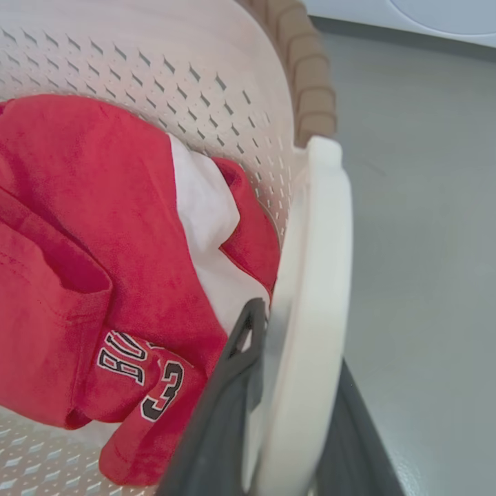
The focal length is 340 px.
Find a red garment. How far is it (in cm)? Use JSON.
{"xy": [52, 305], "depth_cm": 14.8}
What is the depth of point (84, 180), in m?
0.163
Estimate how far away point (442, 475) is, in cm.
21.5
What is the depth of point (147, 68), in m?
0.144
